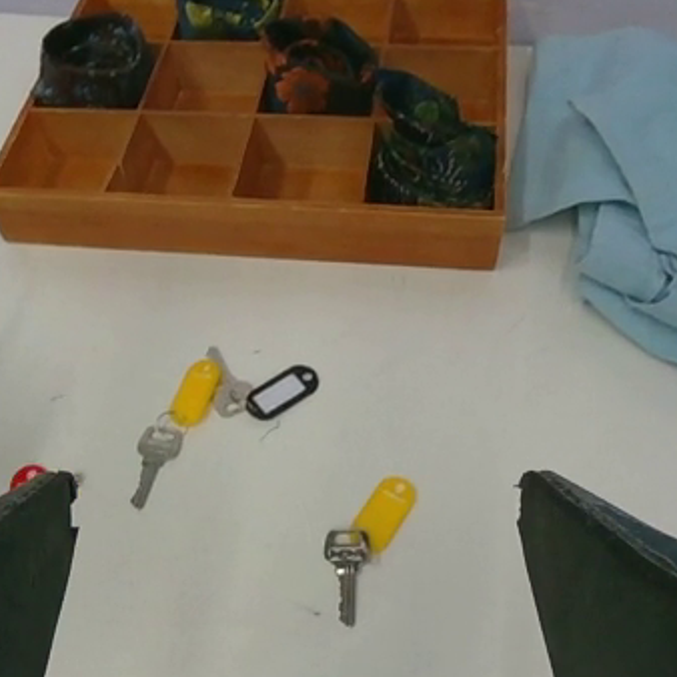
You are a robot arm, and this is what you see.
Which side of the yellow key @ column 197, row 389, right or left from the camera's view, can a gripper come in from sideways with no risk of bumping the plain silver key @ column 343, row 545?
Left
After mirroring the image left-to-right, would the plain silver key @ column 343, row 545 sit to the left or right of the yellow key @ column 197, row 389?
Left
